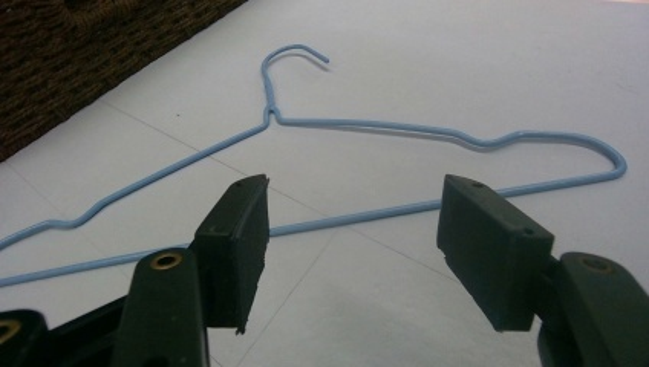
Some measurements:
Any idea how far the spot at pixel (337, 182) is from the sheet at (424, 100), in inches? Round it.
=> 4 in
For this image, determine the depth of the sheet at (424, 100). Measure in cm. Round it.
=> 25 cm
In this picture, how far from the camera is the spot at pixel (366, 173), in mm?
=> 211 mm
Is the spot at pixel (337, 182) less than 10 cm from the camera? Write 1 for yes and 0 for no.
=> 0
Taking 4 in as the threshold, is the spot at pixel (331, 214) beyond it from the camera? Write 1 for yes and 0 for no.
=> 1
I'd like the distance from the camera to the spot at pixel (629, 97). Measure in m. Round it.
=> 0.21 m
